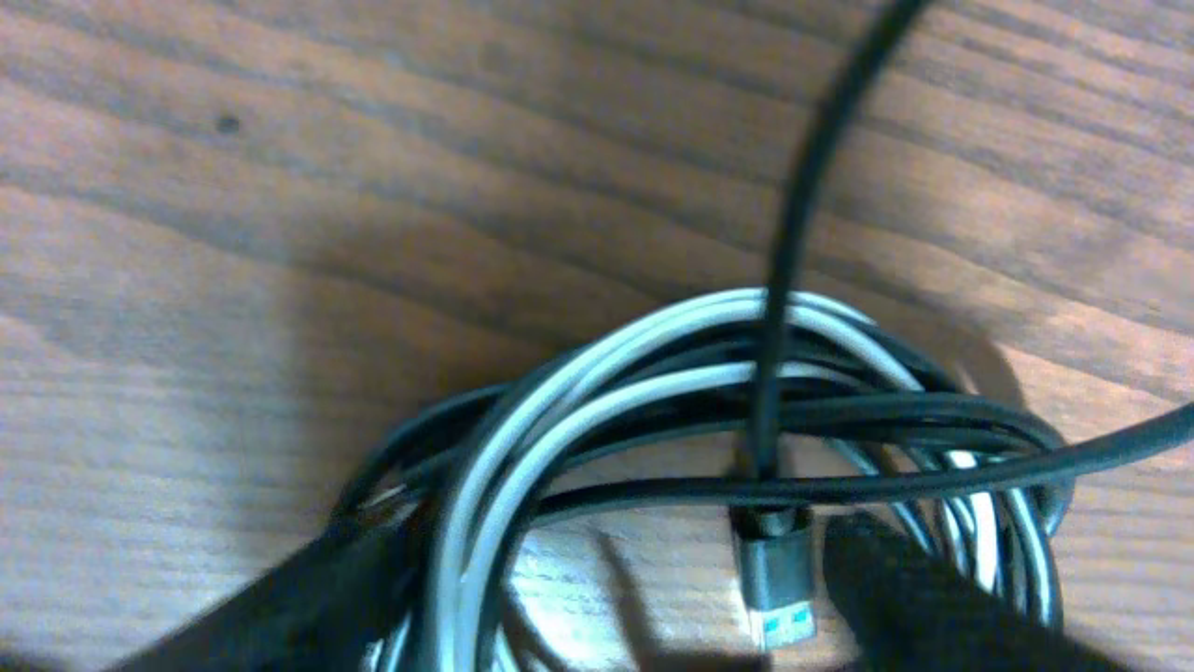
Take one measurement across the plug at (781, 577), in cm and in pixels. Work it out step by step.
Physical size ≈ 1.3 cm
Edges: (739, 580), (812, 575)
Size in pixels = √((812 − 739)² + (580 − 575)²) = 73 px
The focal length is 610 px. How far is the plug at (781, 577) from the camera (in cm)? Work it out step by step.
Depth = focal length × physical size ÷ size in pixels = 610 × 1.3 ÷ 73 = 10.9 cm
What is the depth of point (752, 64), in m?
0.106
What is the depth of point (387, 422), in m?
0.102
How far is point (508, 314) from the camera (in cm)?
10.4
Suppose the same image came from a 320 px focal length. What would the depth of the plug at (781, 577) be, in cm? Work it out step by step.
Depth = focal length × physical size ÷ size in pixels = 320 × 1.3 ÷ 73 = 5.7 cm
